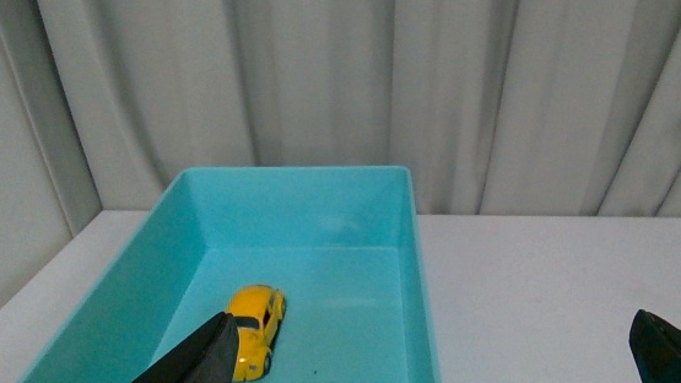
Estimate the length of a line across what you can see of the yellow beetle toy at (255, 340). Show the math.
Real size ≈ 7.7 cm
Endpoints: (255, 285), (255, 379)
Size in the image = 379 − 285 = 94 px
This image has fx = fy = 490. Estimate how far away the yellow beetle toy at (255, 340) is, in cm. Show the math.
Depth = focal length × real size ÷ size in the image = 490 × 7.7 ÷ 94 = 40.1 cm
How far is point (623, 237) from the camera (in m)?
0.592
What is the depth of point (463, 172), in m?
0.549
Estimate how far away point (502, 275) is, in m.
0.532
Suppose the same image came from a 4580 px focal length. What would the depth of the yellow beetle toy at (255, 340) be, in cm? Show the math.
Depth = focal length × real size ÷ size in the image = 4580 × 7.7 ÷ 94 = 375.2 cm
